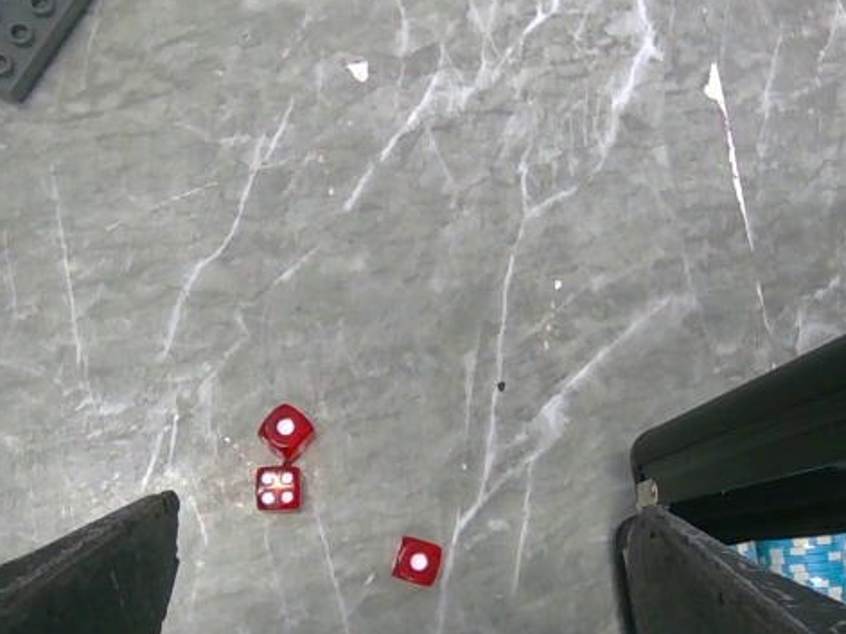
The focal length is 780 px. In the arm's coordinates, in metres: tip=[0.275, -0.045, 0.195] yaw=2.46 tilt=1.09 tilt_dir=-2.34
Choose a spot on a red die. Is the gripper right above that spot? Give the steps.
Red die: pixel (415, 568)
Where the gripper would land: (351, 549)
Offset right in the image ~ 0.024 m
Offset up in the image ~ -0.007 m
Image right, in the arm's axes = (cos(yaw), sin(yaw)) = (cos(2.46), sin(2.46)) = (-0.777, 0.630)
Image up, in the arm's axes = (-sin(yaw), cos(yaw)) = (-0.630, -0.777)
Move = offset right * image right + offset up * image up = 0.024 * (-0.777, 0.630) + (-0.007) * (-0.630, -0.777) = (-0.014, 0.021) m
New position = tip + move = (0.275, -0.045) + (-0.014, 0.021) = (0.261, -0.024) m
Length of the move = sqrt((-0.014)**2 + 0.021**2) = 0.025 m
Lined up (within 0.02 m)? 0.025 >= 0.02, so no
